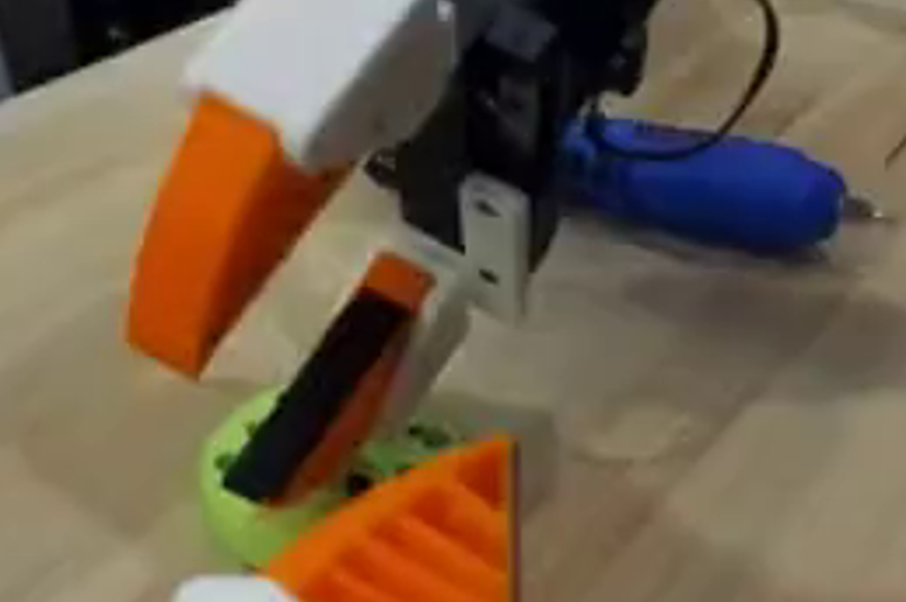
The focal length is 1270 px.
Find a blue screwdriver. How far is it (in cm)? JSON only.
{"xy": [736, 194], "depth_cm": 55.1}
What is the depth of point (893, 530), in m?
0.430
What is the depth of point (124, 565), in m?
0.409
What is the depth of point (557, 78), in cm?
31.8
